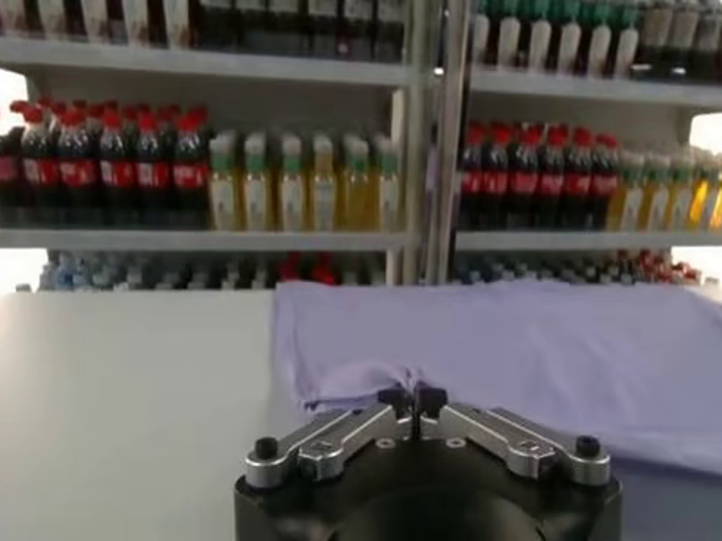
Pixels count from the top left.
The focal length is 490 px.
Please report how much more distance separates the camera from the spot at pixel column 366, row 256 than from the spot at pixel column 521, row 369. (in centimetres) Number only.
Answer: 92.4
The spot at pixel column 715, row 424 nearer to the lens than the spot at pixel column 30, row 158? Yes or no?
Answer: Yes.
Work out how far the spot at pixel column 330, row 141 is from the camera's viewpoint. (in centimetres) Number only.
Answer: 113.0
